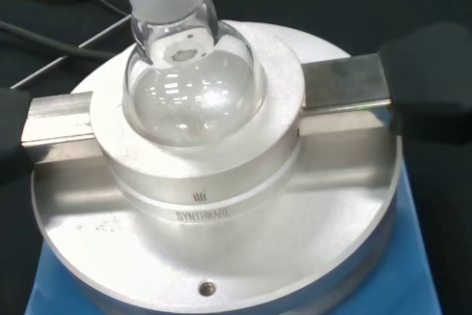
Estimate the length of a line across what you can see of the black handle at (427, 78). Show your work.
True size: about 4.2 cm
Endpoints: (427, 27), (427, 140)
Size in the image = 140 - 27 = 113 px
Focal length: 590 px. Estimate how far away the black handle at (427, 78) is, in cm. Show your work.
Depth = focal length * true size / size in the image = 590 * 4.2 / 113 = 21.9 cm
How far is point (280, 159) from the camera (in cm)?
20.8
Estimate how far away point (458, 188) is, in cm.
31.2
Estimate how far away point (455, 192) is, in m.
0.311
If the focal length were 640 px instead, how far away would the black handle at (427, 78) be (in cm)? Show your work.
Depth = focal length * true size / size in the image = 640 * 4.2 / 113 = 23.8 cm
